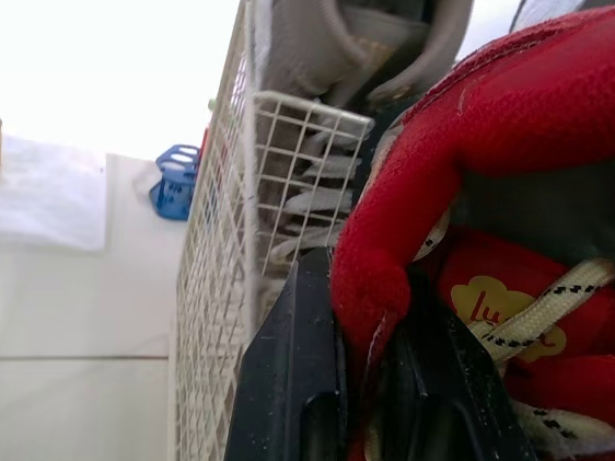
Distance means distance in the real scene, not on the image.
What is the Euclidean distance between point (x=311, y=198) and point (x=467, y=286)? 0.125m
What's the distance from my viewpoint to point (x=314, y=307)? 0.066m
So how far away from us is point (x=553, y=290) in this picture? 0.076m
